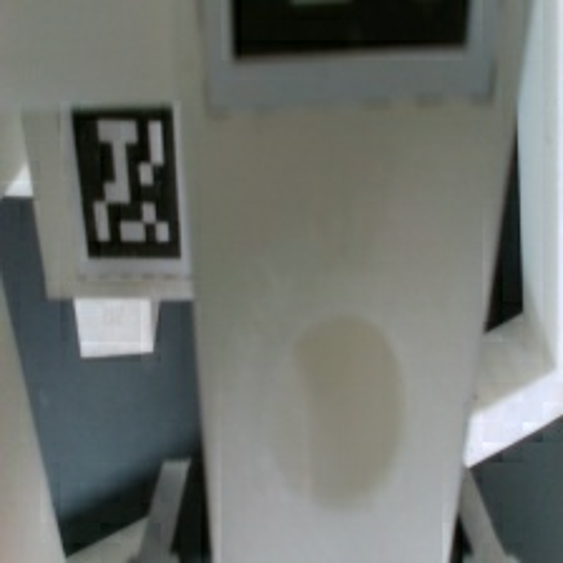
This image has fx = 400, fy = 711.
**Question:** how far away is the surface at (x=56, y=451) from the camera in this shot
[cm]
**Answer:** roughly 22.8 centimeters

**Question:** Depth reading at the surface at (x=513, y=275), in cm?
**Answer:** roughly 21.7 centimeters

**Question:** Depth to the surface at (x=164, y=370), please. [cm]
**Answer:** roughly 21.8 centimeters

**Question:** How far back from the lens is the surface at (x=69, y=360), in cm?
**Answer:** roughly 21.2 centimeters

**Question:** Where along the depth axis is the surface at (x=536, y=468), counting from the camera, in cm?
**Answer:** roughly 26.0 centimeters

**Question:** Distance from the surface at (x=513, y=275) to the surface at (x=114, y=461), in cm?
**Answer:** roughly 23.3 centimeters

